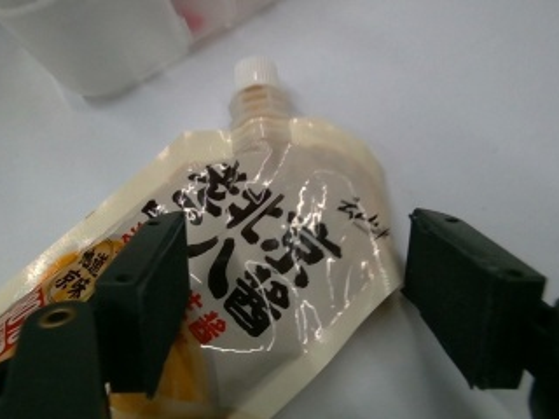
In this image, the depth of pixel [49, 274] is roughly 12.0cm.
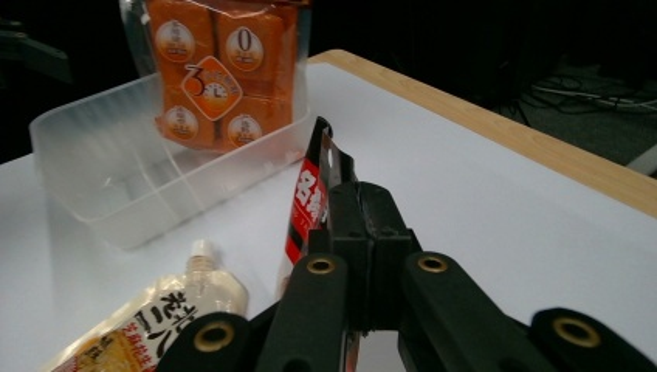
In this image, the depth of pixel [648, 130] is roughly 136.4cm.
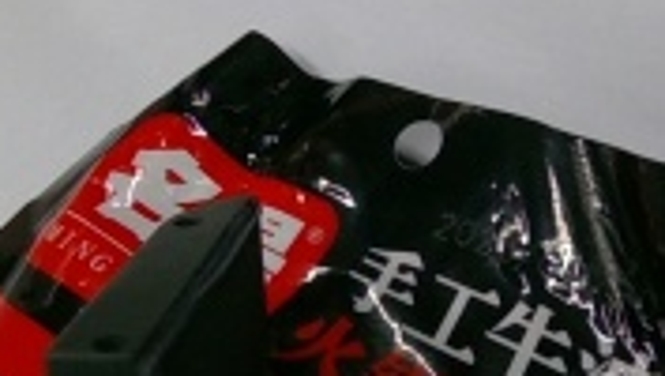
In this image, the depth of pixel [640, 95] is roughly 12.6cm.
